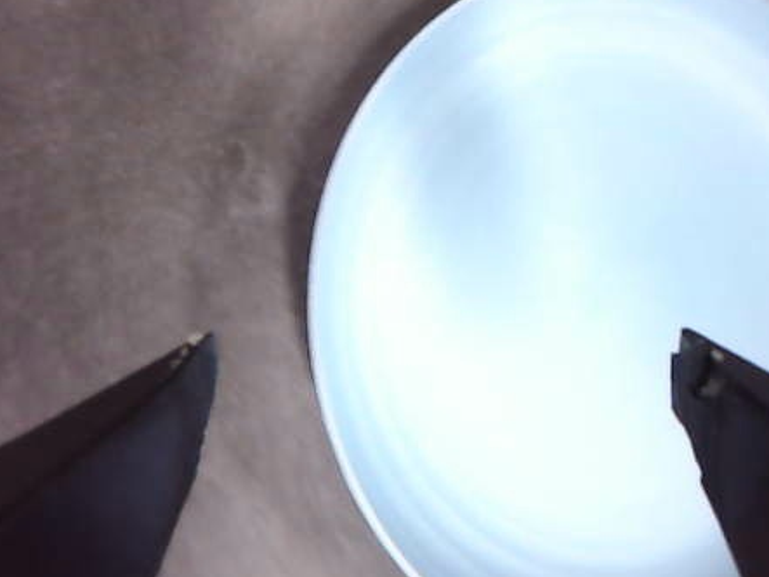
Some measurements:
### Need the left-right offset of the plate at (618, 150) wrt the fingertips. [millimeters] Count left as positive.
-55

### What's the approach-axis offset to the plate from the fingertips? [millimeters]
125

